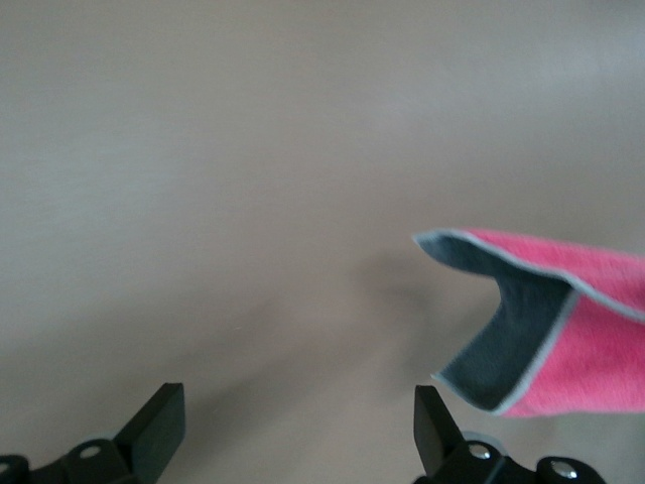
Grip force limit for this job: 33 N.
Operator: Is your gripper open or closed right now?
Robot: It's open.
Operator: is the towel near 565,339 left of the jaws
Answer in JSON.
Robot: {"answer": false}
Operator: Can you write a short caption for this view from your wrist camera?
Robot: A pink and dark grey cloth sits on a plain, pale surface near two black gripper fingers.
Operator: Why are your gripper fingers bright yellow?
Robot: They aren't yellow; the gripper fingers in view are black.
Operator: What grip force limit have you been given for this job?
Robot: My grip force limit for this job is 33 N.
